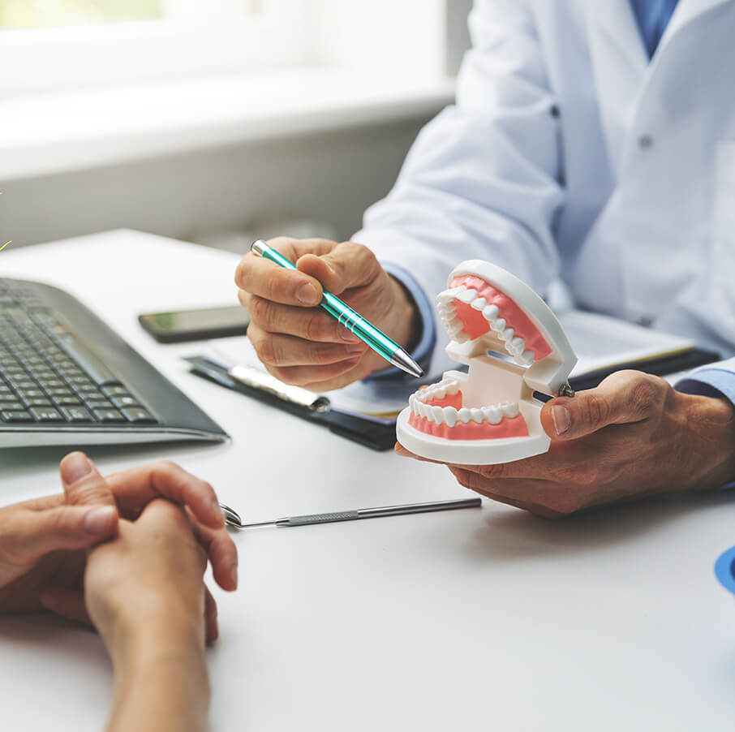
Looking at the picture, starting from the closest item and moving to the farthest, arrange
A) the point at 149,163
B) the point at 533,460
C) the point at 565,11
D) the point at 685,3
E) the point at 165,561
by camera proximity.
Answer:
1. the point at 165,561
2. the point at 533,460
3. the point at 685,3
4. the point at 565,11
5. the point at 149,163

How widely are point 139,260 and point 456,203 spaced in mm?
517

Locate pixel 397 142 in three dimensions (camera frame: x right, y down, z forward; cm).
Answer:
(7, -50, 205)

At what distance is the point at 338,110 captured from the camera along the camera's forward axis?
1753 mm

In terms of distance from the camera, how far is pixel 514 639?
49 centimetres

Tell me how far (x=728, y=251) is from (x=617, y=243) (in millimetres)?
156

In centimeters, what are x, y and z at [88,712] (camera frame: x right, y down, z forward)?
(-13, 16, 43)

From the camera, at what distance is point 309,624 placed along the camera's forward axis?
50cm

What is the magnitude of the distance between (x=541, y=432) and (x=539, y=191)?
0.64 m

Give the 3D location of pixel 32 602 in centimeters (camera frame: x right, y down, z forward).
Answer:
(-18, 13, 50)

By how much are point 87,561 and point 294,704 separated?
0.13m

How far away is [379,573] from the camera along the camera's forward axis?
0.56 meters

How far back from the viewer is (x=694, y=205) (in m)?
1.05

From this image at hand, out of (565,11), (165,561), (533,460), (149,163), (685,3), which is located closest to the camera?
(165,561)

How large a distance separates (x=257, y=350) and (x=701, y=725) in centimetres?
44

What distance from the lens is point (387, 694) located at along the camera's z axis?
443 mm

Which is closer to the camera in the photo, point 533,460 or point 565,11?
point 533,460

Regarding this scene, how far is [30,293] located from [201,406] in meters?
0.33

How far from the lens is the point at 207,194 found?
1794 mm

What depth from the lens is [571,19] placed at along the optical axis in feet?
3.81

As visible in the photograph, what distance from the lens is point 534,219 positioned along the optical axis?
43.9 inches

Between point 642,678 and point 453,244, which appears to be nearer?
point 642,678
